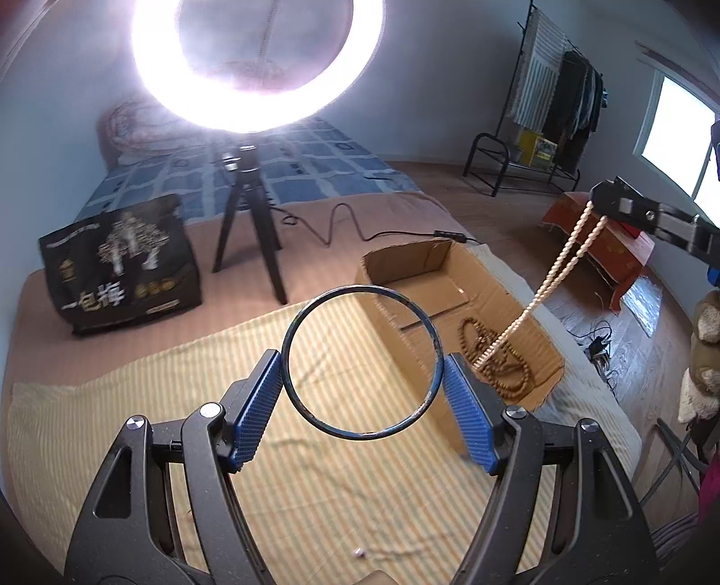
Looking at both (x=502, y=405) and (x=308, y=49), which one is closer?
(x=502, y=405)

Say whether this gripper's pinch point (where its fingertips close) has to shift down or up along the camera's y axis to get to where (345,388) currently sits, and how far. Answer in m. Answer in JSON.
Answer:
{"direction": "down", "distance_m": 0.078}

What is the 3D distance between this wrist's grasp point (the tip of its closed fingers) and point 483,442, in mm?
74

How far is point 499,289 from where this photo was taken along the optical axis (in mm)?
352

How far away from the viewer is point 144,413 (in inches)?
8.20

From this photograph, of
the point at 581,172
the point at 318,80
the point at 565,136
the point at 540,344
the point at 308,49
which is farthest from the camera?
the point at 581,172

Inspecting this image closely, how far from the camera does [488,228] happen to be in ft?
4.372

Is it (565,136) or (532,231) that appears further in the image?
(565,136)

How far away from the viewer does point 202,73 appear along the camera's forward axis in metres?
0.167

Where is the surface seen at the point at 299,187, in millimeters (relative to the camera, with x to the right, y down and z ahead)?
(-150, -233, 636)

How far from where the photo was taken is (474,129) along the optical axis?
187.6 centimetres

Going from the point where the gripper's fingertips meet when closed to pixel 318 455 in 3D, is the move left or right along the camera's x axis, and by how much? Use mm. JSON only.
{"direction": "left", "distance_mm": 40}

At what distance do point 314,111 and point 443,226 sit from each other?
388 millimetres

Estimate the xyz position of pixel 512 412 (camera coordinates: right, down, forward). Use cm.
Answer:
(4.8, 4.0, 7.1)

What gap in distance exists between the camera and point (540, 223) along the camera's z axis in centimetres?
148.6

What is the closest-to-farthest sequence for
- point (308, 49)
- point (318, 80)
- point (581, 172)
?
point (308, 49) < point (318, 80) < point (581, 172)

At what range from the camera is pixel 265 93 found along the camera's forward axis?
218mm

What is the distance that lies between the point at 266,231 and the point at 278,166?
507 mm

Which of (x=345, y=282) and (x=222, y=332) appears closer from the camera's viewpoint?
(x=222, y=332)

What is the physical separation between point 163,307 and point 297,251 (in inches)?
9.10

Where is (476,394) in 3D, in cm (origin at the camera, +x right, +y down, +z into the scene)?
(3.9, 3.8, 8.3)

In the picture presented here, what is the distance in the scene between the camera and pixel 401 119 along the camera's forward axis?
163.2 cm

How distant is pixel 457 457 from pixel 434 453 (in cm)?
2.9

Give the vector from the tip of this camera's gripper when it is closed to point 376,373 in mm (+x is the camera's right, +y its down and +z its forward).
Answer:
(18, 65, 170)

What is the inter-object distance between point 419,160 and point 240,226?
1796 mm

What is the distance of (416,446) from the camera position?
0.244 m

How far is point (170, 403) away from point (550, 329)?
56.5 cm
